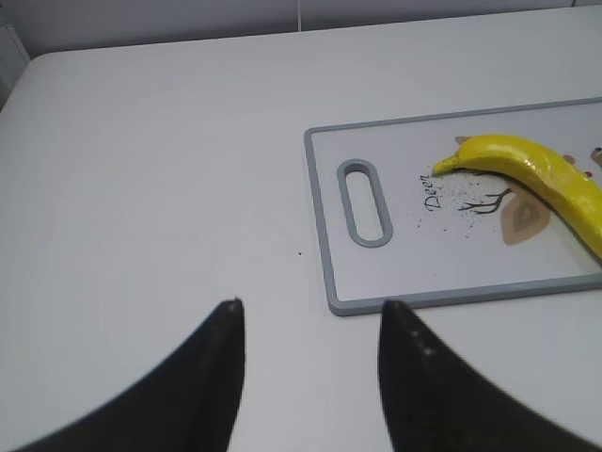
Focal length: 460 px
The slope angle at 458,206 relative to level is 1 deg.
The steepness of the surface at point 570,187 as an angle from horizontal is 9 deg.
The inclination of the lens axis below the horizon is 51 deg.
